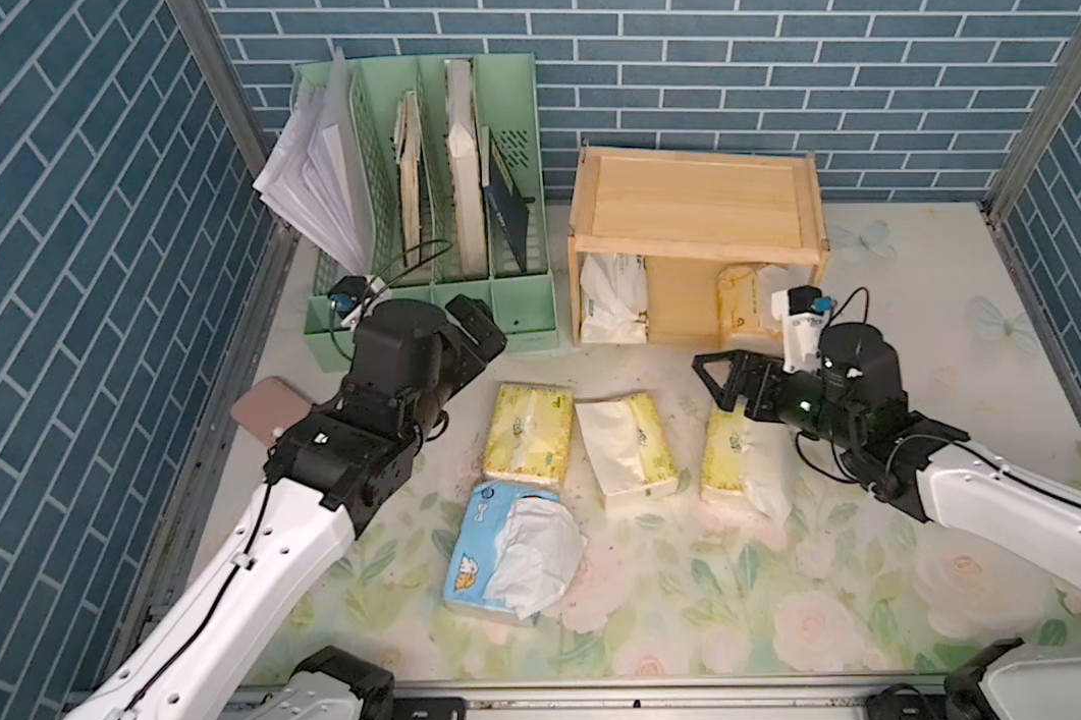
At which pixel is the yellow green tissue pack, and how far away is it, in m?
(527, 437), 0.919 m
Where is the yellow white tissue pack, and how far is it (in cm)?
(629, 450), 91.0 cm
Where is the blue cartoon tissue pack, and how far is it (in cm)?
(516, 551), 81.1 cm
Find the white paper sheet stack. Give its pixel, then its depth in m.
(320, 173), 0.903 m
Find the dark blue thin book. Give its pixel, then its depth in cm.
(509, 212), 104.4 cm
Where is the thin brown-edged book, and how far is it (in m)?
(410, 123), 1.031 m
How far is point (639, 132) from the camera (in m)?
1.165
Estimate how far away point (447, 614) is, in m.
0.828
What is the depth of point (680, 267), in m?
1.107
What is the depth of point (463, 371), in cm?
69.6
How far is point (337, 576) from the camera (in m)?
0.862
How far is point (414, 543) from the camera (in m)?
0.883
